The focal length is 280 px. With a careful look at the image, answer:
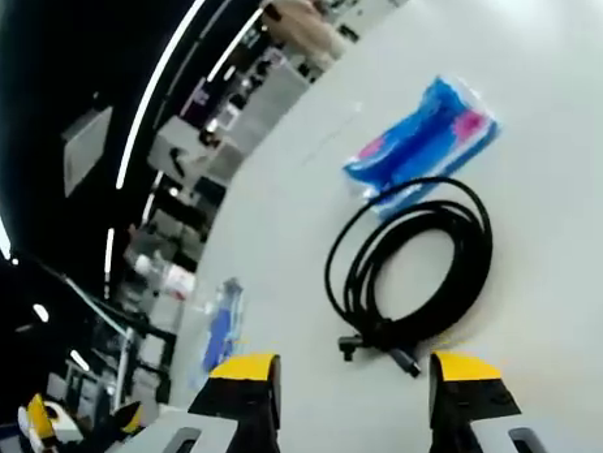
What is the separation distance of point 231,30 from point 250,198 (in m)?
4.892

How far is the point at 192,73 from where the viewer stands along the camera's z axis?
158.65 inches

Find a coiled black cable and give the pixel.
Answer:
[420, 271]

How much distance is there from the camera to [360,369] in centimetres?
16.7

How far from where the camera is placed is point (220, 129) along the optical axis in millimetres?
3472

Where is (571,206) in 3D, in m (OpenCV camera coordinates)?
(0.140, -0.012, 0.093)

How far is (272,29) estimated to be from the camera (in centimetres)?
227.5

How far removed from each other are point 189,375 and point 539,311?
585 millimetres

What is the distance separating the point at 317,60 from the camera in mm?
2425

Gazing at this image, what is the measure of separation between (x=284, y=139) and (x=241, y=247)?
359 mm

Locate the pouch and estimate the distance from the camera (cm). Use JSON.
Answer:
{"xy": [220, 332], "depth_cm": 39.5}

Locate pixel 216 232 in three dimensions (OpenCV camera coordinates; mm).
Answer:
(-285, 19, 896)

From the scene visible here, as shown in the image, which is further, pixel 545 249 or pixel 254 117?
pixel 254 117

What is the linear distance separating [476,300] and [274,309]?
9.04 inches

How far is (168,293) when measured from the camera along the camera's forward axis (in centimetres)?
45.7

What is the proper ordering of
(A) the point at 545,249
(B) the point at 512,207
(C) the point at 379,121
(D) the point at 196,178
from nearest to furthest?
1. (A) the point at 545,249
2. (B) the point at 512,207
3. (C) the point at 379,121
4. (D) the point at 196,178

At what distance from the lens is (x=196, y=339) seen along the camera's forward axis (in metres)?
0.538

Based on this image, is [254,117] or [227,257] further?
[254,117]

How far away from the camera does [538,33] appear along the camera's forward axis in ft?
0.484

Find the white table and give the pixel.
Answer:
(595, 188)
